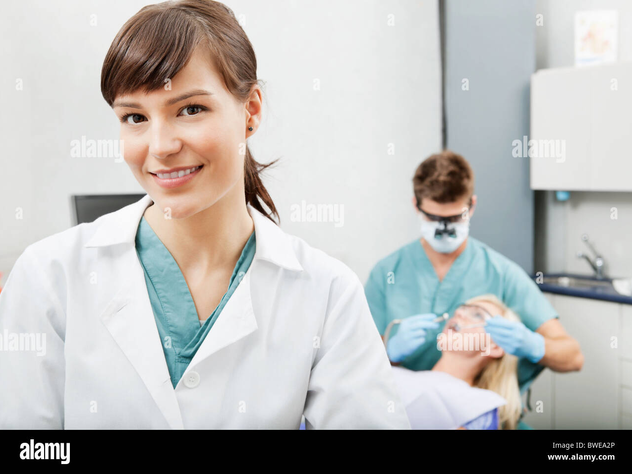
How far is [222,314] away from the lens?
847 mm

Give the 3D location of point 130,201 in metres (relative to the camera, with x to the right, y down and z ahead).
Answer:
(-0.45, -0.09, 1.37)

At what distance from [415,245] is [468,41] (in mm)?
879

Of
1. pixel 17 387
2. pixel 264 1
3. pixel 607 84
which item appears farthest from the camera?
pixel 607 84

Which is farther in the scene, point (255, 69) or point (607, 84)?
point (607, 84)

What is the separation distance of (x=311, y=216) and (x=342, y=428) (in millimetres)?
776

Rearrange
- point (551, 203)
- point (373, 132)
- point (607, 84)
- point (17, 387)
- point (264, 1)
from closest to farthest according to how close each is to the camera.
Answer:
point (17, 387) → point (264, 1) → point (373, 132) → point (607, 84) → point (551, 203)

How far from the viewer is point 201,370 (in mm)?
825

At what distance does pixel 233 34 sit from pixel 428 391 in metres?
1.11

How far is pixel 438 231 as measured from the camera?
5.76ft

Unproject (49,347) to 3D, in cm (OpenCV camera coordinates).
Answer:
(-38, 16, 80)

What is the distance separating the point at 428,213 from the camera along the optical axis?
1.76 metres

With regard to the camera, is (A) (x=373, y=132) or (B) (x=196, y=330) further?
(A) (x=373, y=132)

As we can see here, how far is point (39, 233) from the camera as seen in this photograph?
156 centimetres

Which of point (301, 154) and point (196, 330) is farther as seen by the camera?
point (301, 154)

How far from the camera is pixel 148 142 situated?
0.79 meters

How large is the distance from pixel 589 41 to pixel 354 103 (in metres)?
1.17

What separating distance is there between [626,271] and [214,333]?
2077mm

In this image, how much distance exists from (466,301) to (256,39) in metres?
1.01

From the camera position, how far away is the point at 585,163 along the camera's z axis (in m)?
2.22

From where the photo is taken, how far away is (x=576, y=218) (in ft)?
8.14

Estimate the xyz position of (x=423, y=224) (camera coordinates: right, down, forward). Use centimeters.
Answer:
(34, -4, 177)

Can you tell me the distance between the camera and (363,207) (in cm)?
170
